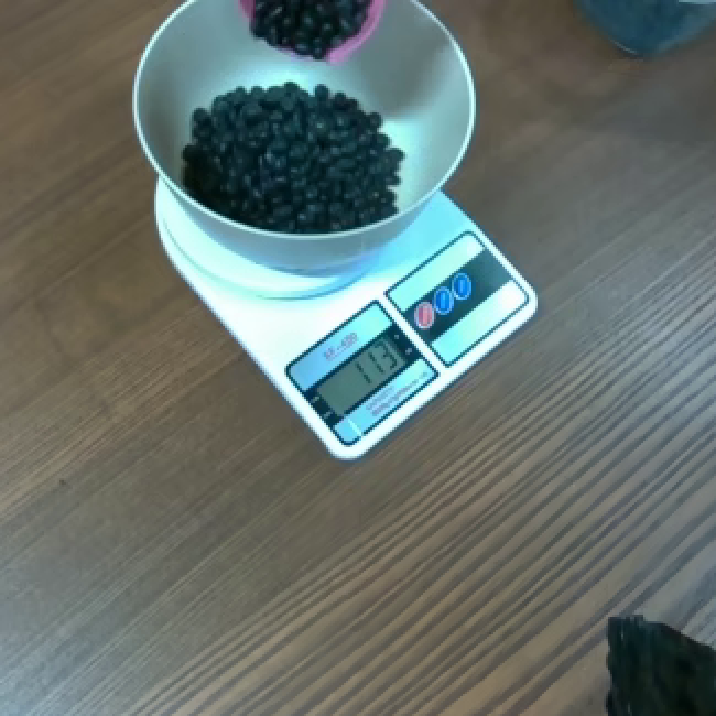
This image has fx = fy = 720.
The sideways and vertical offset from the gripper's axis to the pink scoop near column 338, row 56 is 21 millimetres right and 69 millimetres up.
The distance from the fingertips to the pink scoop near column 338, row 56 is 306 millimetres.
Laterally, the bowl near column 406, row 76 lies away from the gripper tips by 63 millimetres right.
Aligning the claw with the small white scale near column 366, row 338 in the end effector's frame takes 41 millimetres right and 71 millimetres down.
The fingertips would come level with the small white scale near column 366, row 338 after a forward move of 298 millimetres.
